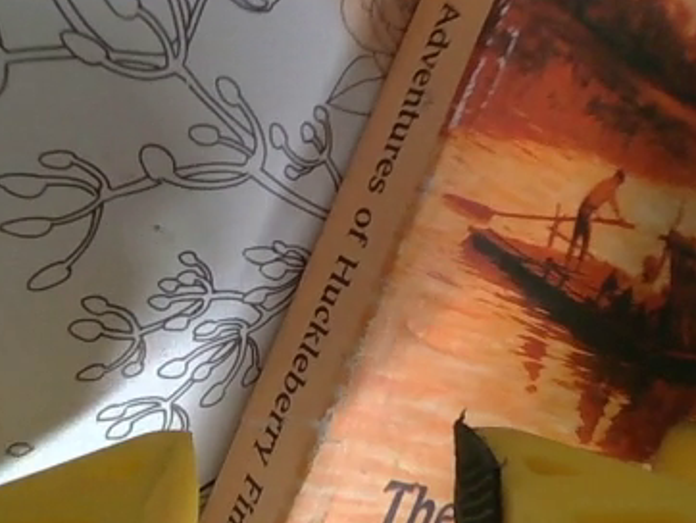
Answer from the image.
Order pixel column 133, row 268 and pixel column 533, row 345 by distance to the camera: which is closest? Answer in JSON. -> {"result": "pixel column 133, row 268"}
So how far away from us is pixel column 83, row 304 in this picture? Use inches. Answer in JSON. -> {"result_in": 3.9}
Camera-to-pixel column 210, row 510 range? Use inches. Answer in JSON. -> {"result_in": 4.7}
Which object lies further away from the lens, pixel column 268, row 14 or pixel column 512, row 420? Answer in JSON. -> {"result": "pixel column 512, row 420"}
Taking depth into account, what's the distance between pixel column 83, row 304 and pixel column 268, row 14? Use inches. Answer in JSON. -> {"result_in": 1.8}
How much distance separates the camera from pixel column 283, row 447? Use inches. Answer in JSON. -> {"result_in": 4.4}
